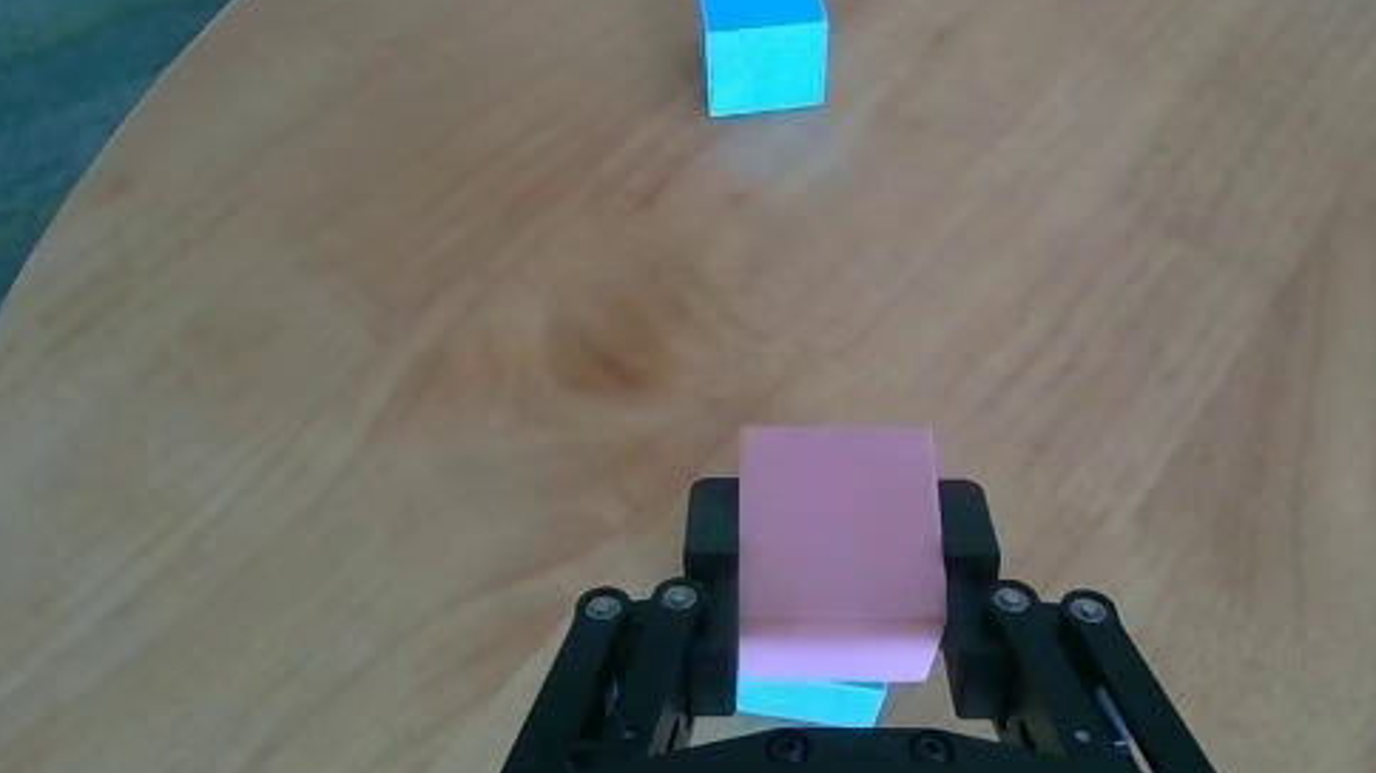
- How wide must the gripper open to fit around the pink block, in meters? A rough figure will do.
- about 0.03 m
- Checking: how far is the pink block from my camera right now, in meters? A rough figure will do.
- about 0.16 m
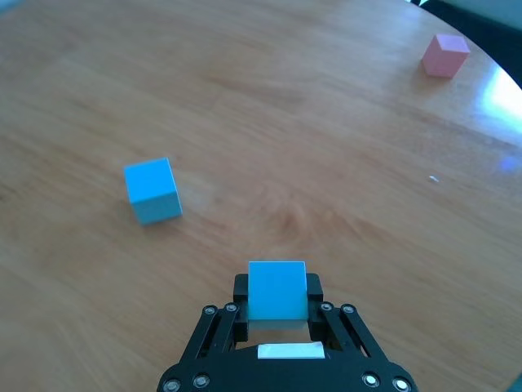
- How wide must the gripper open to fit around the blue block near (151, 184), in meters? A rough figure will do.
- about 0.03 m
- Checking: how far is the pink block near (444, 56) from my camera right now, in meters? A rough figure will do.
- about 0.33 m
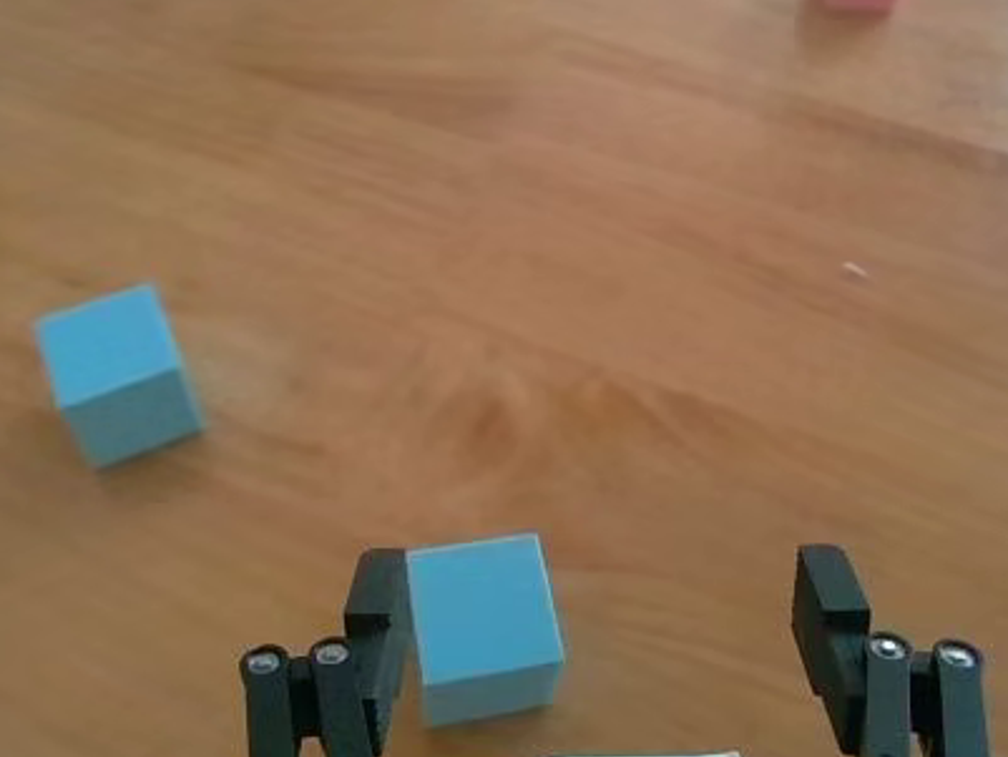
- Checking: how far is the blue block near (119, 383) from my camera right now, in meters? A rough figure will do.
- about 0.24 m
